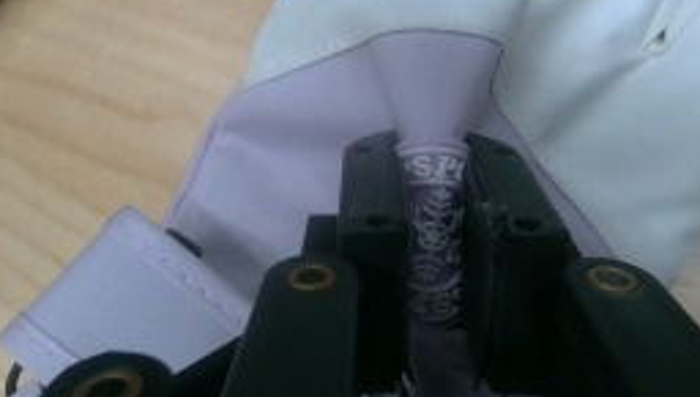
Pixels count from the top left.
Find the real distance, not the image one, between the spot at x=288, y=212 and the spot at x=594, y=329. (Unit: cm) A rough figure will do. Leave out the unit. 7
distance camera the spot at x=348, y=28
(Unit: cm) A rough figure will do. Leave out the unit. 10
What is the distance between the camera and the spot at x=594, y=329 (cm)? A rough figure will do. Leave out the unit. 6
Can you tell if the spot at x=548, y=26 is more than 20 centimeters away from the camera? No.
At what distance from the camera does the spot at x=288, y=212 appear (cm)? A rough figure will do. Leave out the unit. 12
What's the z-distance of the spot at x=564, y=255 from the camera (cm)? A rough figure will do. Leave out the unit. 7
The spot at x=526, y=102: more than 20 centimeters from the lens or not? No.
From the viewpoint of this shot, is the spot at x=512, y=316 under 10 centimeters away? Yes.
